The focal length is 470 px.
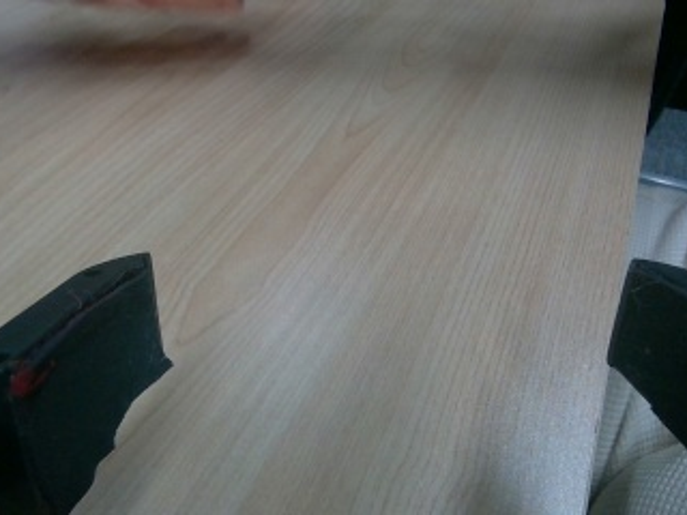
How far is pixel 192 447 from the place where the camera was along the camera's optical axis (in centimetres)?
13.4

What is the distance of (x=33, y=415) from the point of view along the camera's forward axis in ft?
0.193

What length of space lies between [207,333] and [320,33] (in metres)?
0.237

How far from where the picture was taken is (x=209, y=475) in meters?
0.128

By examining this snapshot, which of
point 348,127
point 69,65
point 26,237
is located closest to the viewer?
point 26,237

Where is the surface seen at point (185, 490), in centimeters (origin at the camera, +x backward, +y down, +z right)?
(-12.6, 6.3, -4.3)

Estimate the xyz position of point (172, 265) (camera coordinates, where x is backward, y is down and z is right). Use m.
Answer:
(-0.181, 0.003, -0.067)

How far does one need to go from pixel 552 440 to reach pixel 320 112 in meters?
0.188

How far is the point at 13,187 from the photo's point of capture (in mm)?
220

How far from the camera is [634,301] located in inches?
3.36

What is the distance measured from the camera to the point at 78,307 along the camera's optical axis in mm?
69

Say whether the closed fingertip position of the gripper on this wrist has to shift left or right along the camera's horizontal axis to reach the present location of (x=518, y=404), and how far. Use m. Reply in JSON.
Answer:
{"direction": "right", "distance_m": 0.042}

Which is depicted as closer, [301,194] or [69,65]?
[301,194]

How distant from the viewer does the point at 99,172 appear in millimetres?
224

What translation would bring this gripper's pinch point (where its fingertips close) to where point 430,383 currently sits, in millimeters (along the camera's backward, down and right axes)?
(-29, 31, 18)

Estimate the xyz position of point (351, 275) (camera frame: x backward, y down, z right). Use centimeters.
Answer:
(-17.3, 0.7, 0.3)

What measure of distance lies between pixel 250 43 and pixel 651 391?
303 millimetres

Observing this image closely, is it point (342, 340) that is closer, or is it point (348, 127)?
point (342, 340)

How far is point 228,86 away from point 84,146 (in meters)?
0.086

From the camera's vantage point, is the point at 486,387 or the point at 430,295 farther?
the point at 430,295

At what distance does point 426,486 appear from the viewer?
0.404ft

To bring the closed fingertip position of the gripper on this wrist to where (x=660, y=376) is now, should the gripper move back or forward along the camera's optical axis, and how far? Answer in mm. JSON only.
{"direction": "back", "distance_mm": 33}

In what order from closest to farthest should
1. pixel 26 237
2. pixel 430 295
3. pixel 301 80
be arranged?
pixel 430 295 → pixel 26 237 → pixel 301 80

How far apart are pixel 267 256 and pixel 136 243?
56 mm

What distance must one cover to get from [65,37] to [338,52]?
0.205 metres

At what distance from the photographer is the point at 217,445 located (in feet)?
0.438

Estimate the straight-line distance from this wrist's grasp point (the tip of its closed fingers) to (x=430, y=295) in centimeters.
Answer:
5.6
